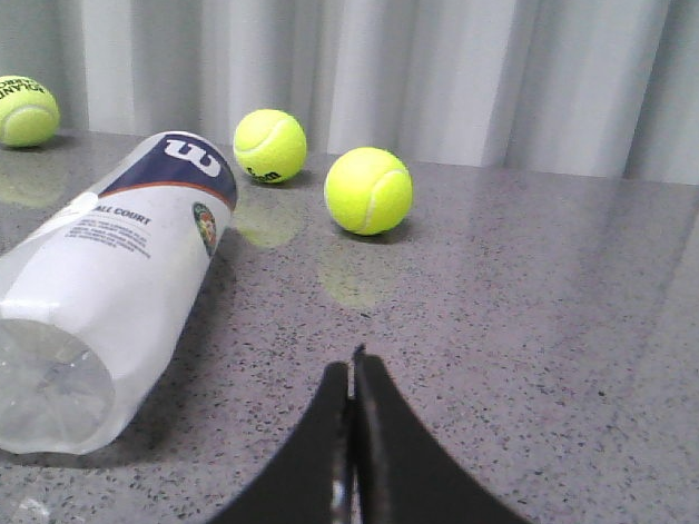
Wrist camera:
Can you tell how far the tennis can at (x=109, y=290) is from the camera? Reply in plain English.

The distance from the camera to the tennis can at (x=109, y=290) is 0.196 m.

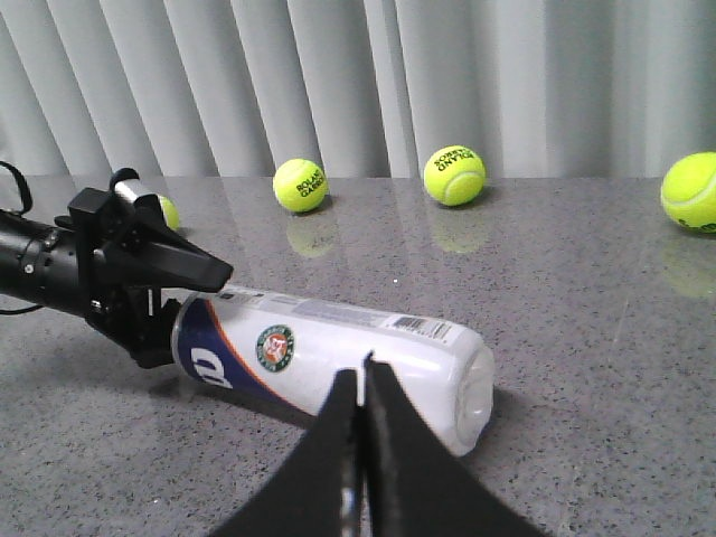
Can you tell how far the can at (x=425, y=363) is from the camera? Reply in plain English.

The distance from the camera to the can at (x=425, y=363) is 0.285 m.

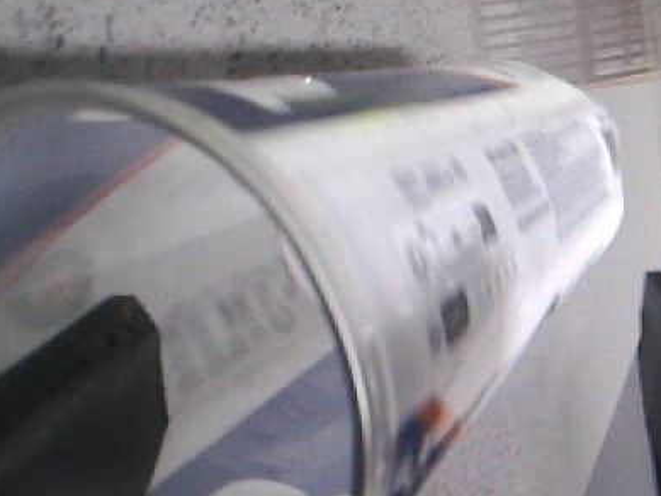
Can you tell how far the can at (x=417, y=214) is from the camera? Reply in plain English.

The distance from the camera to the can at (x=417, y=214) is 0.121 m.

